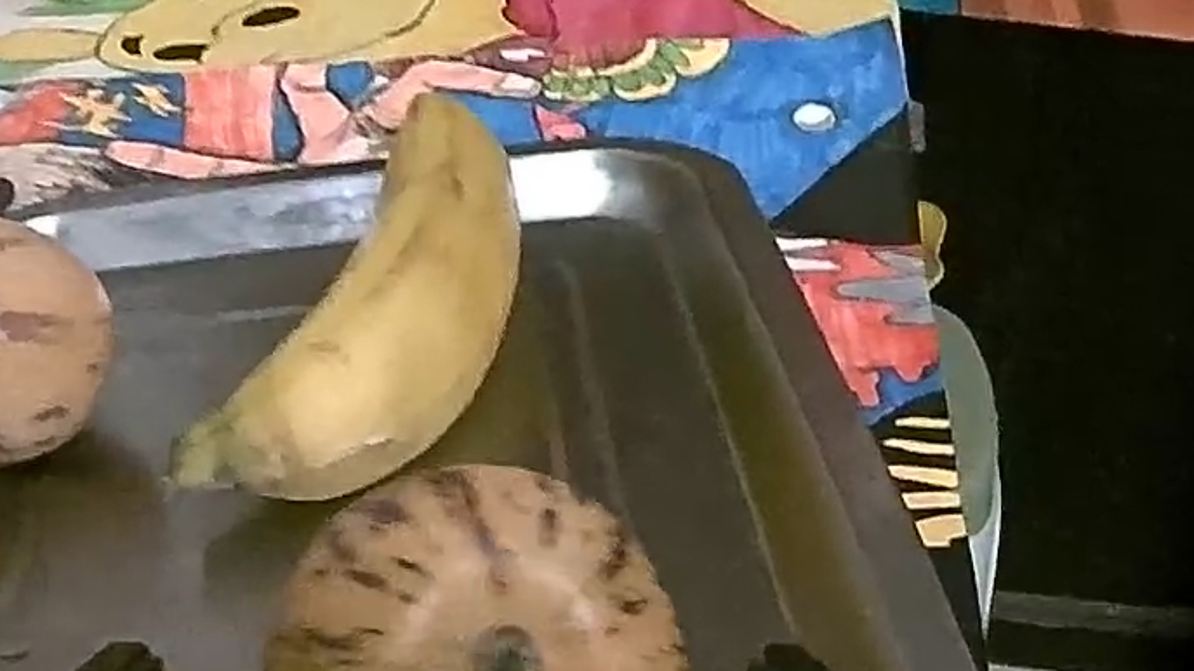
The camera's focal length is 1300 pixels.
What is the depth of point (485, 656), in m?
0.125
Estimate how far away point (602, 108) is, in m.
0.354
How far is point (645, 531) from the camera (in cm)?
22.2
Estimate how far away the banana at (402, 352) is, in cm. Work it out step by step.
True size ≈ 3.4 cm
Edges: (321, 296), (472, 401)
Size in the image = √((472 - 321)² + (401 - 296)²) = 184 px
Depth = focal length × true size / size in the image = 1300 × 3.4 / 184 = 24.0 cm
